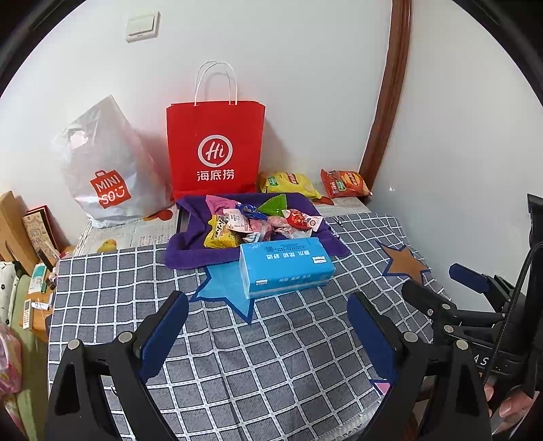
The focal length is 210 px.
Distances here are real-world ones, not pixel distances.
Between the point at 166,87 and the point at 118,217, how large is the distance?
0.360 meters

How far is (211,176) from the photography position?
0.505 meters

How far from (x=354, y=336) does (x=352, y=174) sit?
603 mm

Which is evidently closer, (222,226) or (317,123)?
(222,226)

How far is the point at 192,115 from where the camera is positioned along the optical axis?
1.269ft

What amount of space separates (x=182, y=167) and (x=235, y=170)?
0.135 meters

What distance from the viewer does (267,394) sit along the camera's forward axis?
23.0cm

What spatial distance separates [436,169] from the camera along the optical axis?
462 millimetres

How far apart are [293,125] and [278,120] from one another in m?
0.055

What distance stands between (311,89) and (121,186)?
58.5cm

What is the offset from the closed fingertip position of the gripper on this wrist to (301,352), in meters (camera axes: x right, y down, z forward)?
(0.051, 0.139, 0.146)

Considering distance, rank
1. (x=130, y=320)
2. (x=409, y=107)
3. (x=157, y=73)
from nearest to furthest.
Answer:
(x=130, y=320), (x=157, y=73), (x=409, y=107)

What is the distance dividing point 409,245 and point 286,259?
47.5 centimetres

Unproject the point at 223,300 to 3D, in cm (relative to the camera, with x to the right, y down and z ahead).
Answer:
(-7.4, 11.1, 34.3)

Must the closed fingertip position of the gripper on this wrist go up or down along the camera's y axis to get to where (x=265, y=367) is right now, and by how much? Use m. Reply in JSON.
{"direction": "down", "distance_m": 0.152}

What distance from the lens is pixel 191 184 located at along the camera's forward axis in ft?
1.645

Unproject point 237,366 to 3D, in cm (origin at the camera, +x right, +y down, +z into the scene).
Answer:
(-4.2, 18.4, 25.2)

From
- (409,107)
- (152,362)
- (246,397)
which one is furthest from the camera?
(409,107)

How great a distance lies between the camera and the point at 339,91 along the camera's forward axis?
0.527 m

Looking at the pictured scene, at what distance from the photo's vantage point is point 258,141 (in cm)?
47.5

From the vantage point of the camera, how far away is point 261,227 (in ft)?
1.380

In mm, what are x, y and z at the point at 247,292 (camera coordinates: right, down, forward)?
(-32, 94, 341)

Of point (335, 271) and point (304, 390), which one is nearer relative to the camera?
point (304, 390)

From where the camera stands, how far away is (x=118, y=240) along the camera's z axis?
0.411 metres

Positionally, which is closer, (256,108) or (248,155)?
(256,108)

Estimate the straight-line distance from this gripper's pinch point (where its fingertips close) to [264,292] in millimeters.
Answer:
227

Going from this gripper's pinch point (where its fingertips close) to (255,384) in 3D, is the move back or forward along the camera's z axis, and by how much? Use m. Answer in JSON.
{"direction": "forward", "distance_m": 0.108}
